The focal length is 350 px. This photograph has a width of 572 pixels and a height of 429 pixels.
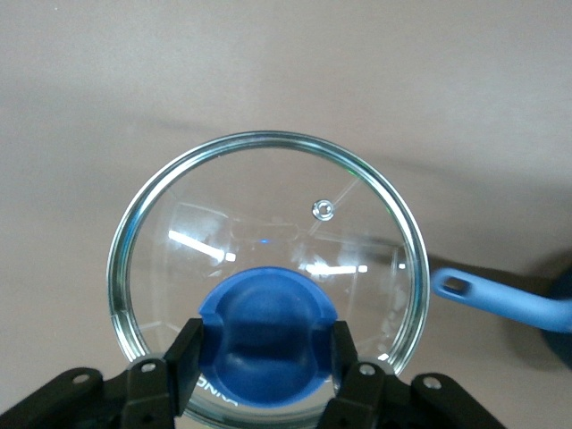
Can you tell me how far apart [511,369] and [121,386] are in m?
0.494

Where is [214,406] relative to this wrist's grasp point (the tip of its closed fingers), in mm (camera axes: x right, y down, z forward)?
(-32, 46, 33)

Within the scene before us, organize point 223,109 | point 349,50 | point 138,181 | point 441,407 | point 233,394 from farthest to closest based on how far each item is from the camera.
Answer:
point 138,181
point 223,109
point 349,50
point 233,394
point 441,407

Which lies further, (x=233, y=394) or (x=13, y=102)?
(x=13, y=102)

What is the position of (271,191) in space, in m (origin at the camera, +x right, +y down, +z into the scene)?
(-0.019, -0.029, 0.375)

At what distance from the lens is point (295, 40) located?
0.348 meters

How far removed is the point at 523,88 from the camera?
34.6 centimetres

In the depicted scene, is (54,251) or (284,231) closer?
(284,231)

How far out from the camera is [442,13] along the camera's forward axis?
33.2 centimetres

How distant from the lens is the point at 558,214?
1.244 ft

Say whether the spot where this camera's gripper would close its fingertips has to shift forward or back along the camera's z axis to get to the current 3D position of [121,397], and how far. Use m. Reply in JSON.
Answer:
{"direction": "back", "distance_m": 0.058}

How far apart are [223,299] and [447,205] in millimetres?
320

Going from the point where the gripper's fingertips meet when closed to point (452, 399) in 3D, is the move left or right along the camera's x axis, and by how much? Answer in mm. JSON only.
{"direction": "right", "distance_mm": 57}

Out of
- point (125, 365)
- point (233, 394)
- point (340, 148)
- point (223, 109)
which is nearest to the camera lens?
point (233, 394)

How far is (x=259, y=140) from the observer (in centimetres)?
18.3

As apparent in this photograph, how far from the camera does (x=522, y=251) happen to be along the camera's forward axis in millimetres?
394

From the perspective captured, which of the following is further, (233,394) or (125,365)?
(125,365)

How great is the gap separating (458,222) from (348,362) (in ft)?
1.055

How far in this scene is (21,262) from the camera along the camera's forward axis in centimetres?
44.8

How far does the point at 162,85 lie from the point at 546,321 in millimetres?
447

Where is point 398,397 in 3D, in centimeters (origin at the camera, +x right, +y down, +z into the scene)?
(3.4, 5.6, 10.7)

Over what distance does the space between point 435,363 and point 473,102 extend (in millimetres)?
321

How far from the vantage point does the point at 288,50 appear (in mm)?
352

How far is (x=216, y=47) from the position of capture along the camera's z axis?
356 mm

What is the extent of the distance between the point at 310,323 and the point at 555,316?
0.297 metres

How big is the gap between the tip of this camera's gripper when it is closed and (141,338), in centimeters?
7.9

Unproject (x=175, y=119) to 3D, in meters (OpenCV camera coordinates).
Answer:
(-0.125, -0.109, 0.380)
